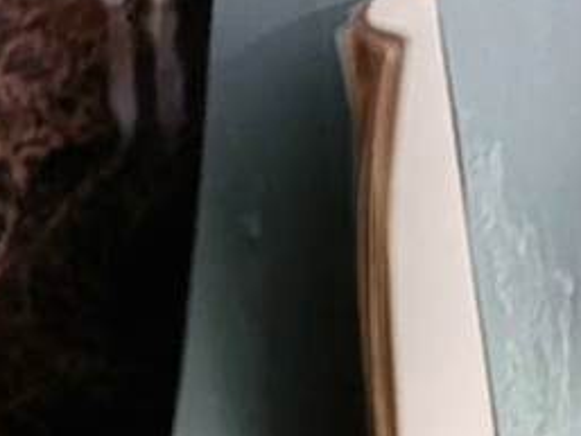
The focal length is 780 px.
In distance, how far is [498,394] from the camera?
0.402ft

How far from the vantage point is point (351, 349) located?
0.09m

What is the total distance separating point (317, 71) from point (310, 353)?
1.26 inches

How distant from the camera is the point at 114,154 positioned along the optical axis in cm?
6.8

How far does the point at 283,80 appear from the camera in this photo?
83mm

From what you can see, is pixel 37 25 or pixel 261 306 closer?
pixel 37 25

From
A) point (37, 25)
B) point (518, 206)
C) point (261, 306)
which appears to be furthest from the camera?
point (518, 206)

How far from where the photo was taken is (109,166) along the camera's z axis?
6.8 centimetres

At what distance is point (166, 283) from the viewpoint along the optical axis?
7.4 centimetres

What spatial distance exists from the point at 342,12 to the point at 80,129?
0.04 meters

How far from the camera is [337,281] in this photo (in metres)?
0.09

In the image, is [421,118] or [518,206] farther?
[518,206]

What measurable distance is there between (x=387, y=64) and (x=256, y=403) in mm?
40

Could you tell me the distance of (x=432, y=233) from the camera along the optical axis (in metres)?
0.10

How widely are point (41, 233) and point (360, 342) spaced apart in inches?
1.78

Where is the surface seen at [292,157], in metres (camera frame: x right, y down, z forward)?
(0.000, -0.007, 0.085)

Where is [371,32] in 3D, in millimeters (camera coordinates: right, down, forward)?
(9, -21, 87)

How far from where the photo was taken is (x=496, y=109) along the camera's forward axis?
119mm

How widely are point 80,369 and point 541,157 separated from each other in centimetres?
9.6

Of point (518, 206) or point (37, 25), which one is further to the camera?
point (518, 206)

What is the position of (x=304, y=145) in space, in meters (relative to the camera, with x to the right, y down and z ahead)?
(0.001, -0.008, 0.086)

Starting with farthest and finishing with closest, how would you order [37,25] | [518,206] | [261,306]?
[518,206] > [261,306] > [37,25]

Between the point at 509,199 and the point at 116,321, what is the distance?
0.252 feet
